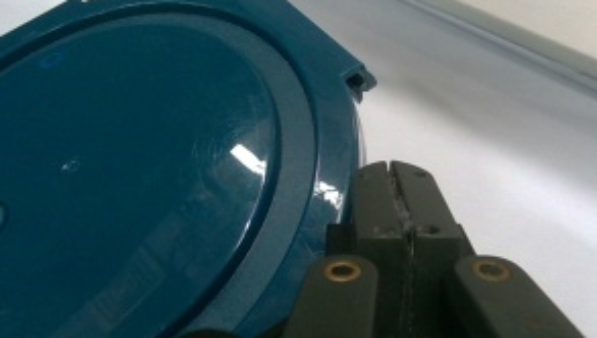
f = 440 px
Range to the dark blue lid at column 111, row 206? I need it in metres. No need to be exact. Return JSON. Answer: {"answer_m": 0.12}
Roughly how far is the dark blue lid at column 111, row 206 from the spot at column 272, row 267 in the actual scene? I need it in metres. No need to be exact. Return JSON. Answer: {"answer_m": 0.05}
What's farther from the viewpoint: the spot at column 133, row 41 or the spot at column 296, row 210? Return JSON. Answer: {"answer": "spot at column 133, row 41"}
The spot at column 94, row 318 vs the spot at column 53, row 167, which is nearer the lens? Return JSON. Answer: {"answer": "spot at column 94, row 318"}
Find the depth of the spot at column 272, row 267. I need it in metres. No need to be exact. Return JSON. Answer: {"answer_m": 0.09}
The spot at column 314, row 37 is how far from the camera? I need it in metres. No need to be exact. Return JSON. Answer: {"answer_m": 0.15}
